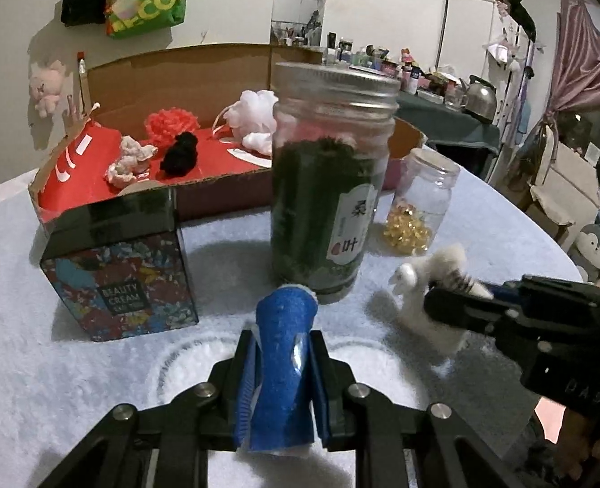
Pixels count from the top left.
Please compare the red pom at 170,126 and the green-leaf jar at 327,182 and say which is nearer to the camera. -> The green-leaf jar is nearer.
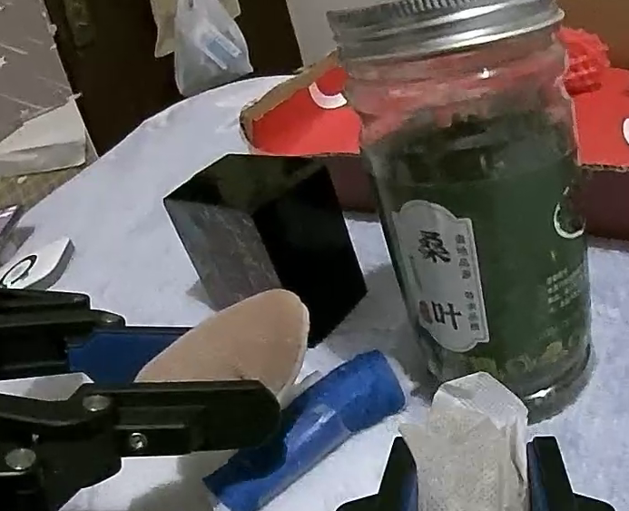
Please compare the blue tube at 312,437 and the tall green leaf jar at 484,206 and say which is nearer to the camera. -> The tall green leaf jar is nearer.
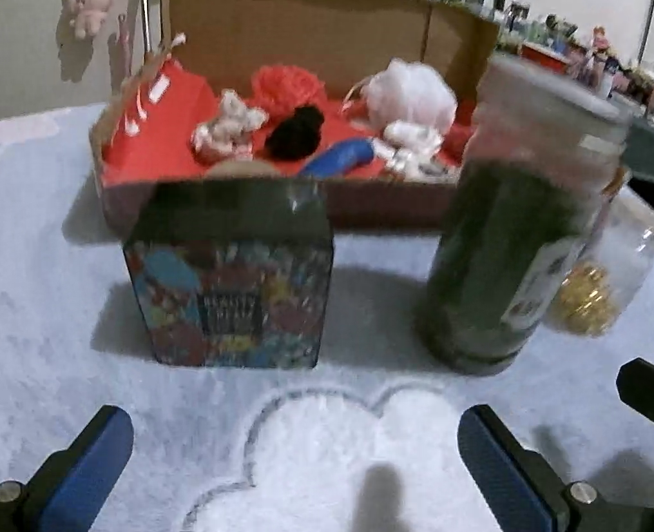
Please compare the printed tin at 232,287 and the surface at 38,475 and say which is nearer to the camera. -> The surface at 38,475 is nearer.
